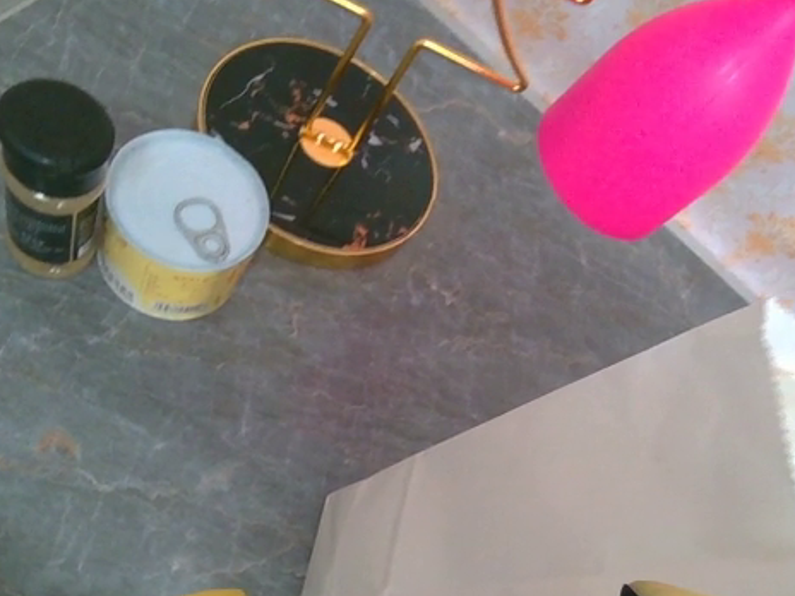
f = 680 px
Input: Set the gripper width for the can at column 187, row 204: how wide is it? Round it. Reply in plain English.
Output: I'd say 3 inches.
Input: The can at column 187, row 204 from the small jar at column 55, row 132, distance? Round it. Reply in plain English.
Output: It's about 3 inches.
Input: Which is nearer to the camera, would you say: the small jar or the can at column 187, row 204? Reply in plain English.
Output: I'd say the small jar.
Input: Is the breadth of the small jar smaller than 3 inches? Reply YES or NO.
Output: YES
